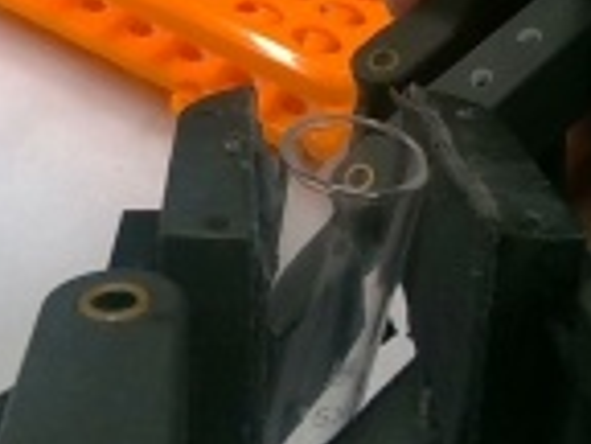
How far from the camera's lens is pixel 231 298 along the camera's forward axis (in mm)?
80

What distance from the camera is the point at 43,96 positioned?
32.0cm

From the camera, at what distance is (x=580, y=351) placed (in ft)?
0.242

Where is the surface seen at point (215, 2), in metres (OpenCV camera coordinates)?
(-0.028, -0.076, 0.302)

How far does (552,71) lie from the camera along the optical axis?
0.128m

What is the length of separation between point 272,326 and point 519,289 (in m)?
0.025

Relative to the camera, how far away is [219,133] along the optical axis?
3.83 inches

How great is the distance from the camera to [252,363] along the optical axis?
0.270ft

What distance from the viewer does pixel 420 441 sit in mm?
94

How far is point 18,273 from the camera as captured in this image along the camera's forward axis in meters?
0.264

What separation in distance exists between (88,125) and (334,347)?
238mm

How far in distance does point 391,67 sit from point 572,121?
0.029 metres

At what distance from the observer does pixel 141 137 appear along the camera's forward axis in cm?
31.7

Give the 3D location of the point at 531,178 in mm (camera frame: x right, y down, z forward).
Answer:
(23, -4, 88)

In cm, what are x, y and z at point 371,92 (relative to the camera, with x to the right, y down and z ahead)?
(1.1, -2.0, 13.5)
